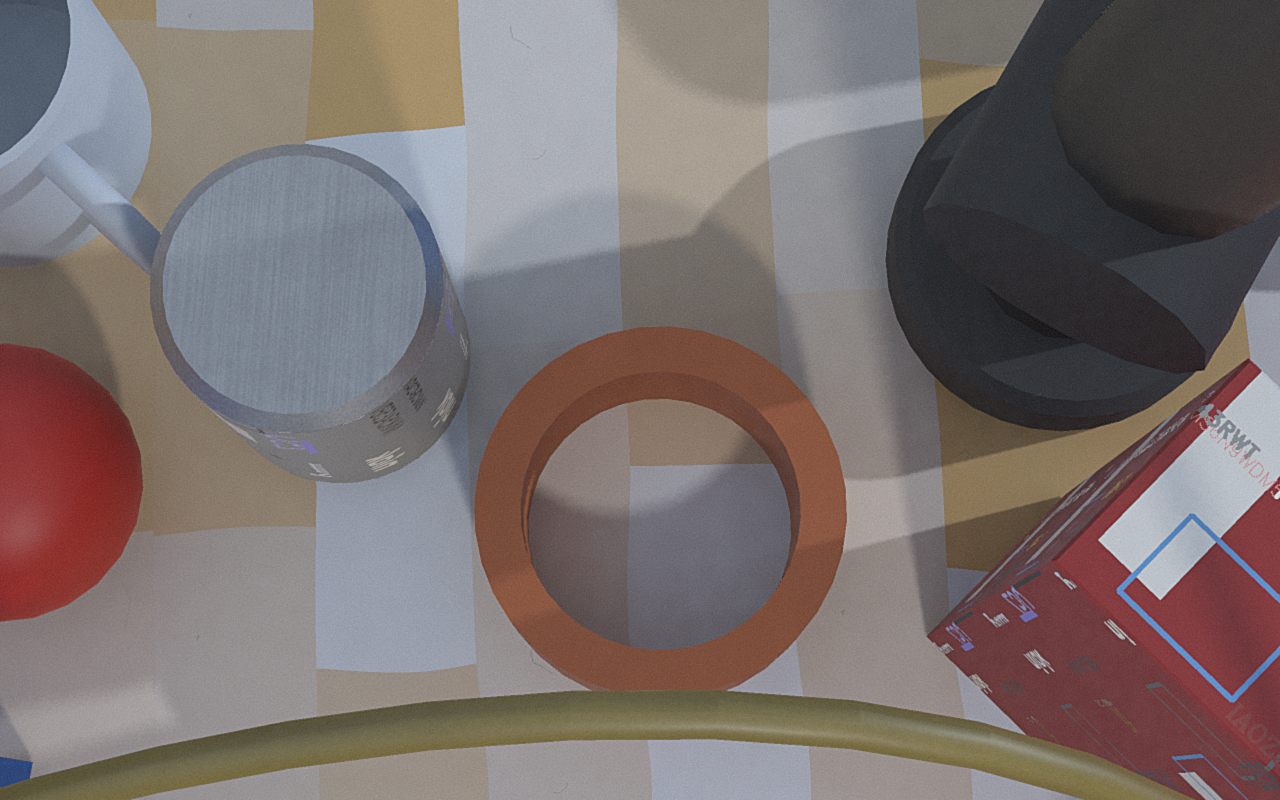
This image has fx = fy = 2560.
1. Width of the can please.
7.3 centimeters
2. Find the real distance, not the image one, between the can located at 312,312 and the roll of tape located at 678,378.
11.7 centimeters
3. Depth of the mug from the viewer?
68.0 centimeters
